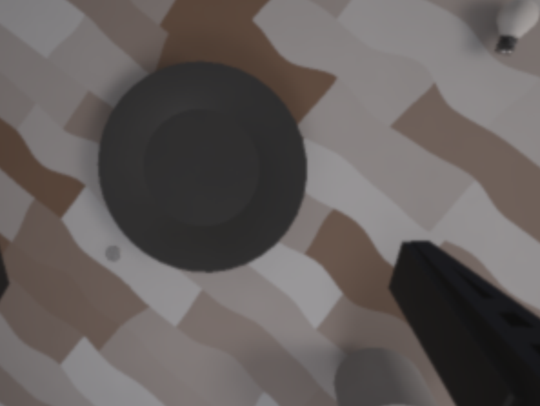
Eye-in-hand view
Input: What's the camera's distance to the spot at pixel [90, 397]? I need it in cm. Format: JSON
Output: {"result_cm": 47.9}
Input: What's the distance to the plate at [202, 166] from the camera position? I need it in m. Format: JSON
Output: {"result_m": 0.407}
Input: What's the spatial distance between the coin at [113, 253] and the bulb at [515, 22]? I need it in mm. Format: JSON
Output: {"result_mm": 438}
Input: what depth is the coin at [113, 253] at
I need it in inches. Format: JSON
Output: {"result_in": 17.1}
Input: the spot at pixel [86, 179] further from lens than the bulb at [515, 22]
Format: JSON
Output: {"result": true}
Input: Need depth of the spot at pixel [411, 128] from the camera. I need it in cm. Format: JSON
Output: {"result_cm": 40.1}
